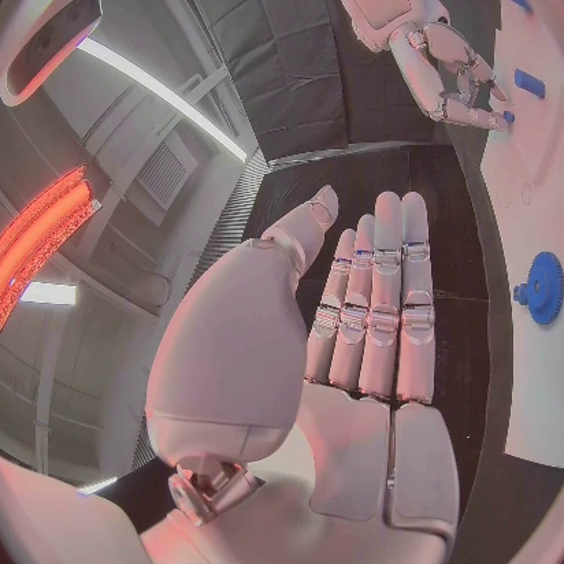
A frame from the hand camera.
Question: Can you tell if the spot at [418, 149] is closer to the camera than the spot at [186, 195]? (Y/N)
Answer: Y

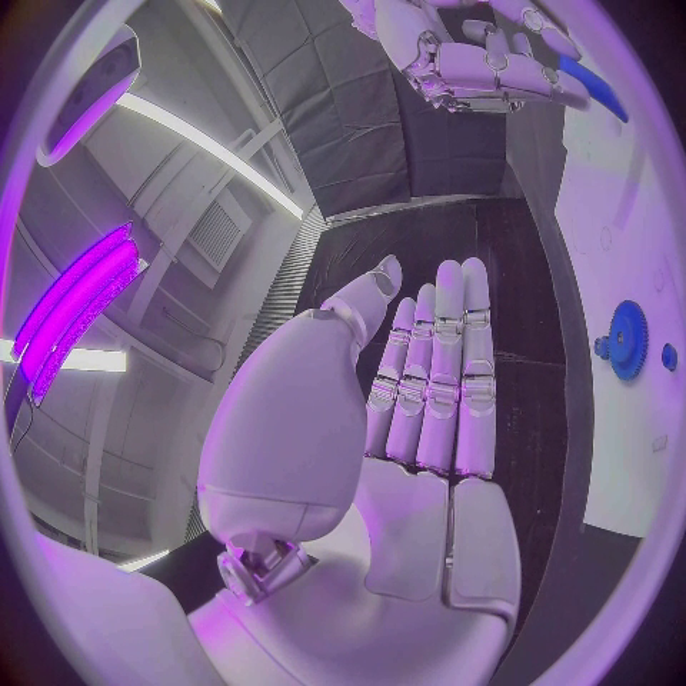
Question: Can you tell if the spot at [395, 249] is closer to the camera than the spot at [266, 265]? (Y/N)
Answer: Y

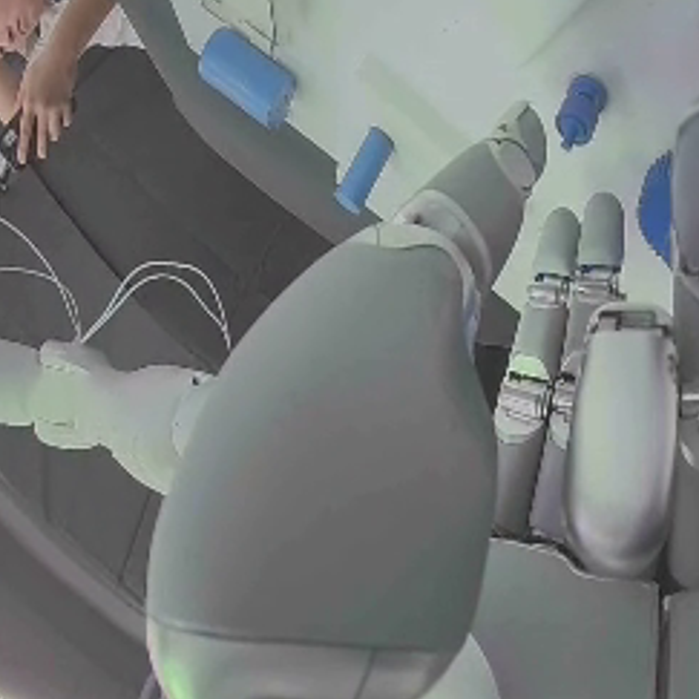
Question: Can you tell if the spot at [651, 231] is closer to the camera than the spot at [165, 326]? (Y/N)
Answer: Y

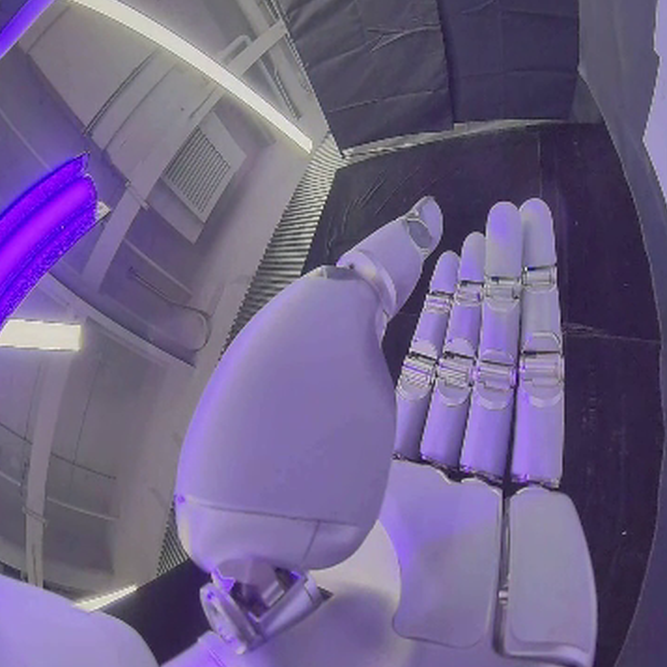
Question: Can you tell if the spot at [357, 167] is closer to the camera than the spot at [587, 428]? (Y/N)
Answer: N

